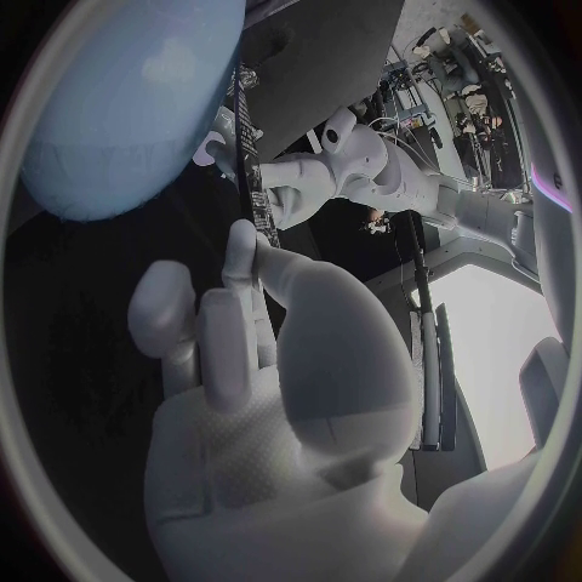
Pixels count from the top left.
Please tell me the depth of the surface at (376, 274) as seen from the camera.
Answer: The surface at (376, 274) sits about 2.903 m away.
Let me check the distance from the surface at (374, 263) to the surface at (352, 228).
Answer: My estimate is 0.691 m.
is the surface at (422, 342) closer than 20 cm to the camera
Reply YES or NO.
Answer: NO
